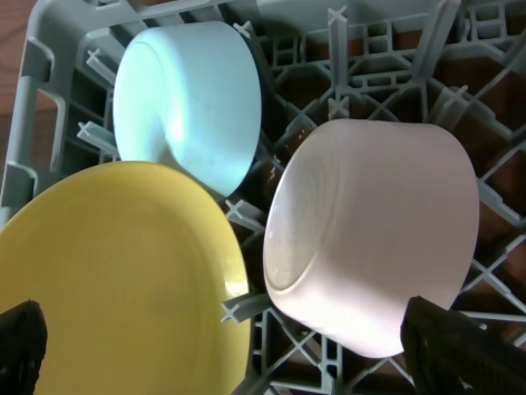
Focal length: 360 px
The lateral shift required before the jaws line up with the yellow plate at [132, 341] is 48 millimetres to the left.
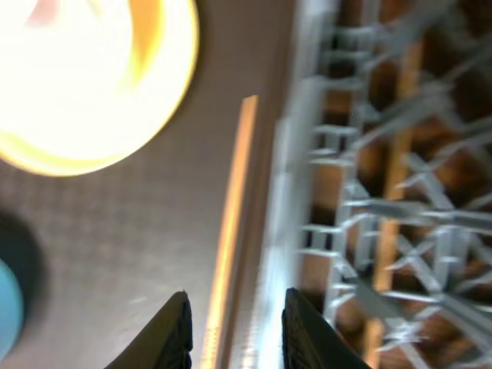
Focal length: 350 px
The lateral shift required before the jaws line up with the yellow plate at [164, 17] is 49 millimetres to the left.
